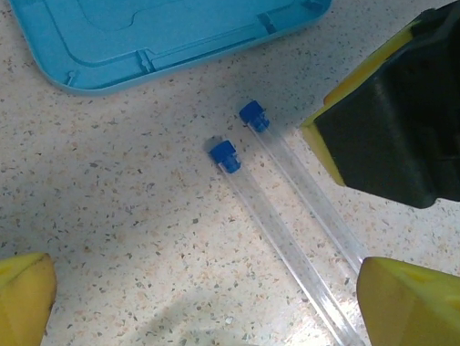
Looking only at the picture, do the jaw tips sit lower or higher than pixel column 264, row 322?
Higher
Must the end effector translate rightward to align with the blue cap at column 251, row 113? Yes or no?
Yes
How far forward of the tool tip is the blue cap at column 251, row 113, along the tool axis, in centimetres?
Roughly 17 cm
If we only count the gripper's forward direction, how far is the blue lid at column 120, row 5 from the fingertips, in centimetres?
Roughly 21 cm
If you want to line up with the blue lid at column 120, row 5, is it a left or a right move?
Left
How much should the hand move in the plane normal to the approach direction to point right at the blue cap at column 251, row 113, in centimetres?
Right: 3 cm and down: 2 cm
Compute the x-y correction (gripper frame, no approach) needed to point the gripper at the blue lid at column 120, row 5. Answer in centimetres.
Left: 6 cm and up: 5 cm
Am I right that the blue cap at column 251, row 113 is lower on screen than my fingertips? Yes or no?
No
